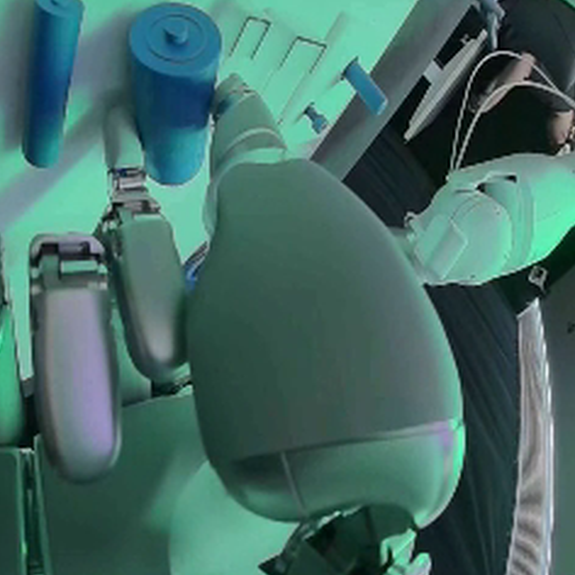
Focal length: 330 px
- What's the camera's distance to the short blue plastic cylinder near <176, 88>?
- 9.2 centimeters.
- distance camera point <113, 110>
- 10.7 centimeters.
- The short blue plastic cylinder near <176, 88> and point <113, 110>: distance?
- 3.7 centimeters.
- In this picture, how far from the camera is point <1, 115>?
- 7.1 centimeters.
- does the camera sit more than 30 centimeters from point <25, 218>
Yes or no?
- No.
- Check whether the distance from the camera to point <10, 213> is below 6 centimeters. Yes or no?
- No.
